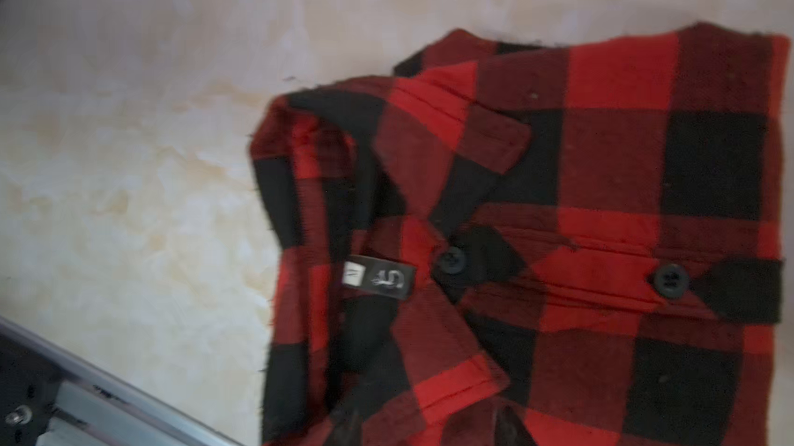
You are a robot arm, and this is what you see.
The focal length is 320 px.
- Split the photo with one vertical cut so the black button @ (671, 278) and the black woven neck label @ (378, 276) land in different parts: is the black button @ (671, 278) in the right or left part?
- right
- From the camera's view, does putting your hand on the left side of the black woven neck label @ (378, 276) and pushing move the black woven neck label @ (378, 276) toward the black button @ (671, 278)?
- yes
